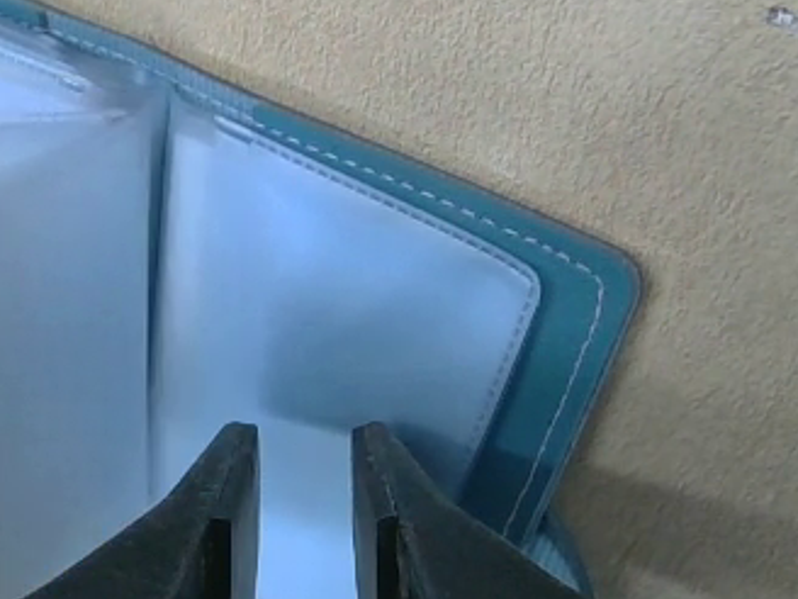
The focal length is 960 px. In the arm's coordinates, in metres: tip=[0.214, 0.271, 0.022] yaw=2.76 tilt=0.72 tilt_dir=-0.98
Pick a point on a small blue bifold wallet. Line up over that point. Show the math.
Small blue bifold wallet: at (127, 254)
Going straight down, the gripper lands at: (327, 423)
Offset right in the picture: about -0.035 m
Offset up in the picture: about 0.024 m
Picture right, in the arm's axes = (cos(yaw), sin(yaw)) = (cos(2.76), sin(2.76)) = (-0.928, 0.372)
Picture up, in the arm's axes = (-sin(yaw), cos(yaw)) = (-0.372, -0.928)
Move = offset right * picture right + offset up * picture up = -0.035 * (-0.928, 0.372) + 0.024 * (-0.372, -0.928) = (0.024, -0.035) m
Target = tip + move = (0.214, 0.271) + (0.024, -0.035) = (0.238, 0.236) m
Length of the move = sqrt(0.024^2 + (-0.035)^2) = 0.042 m
Lined up already (within 0.02 m)? 0.042 >= 0.02, so no
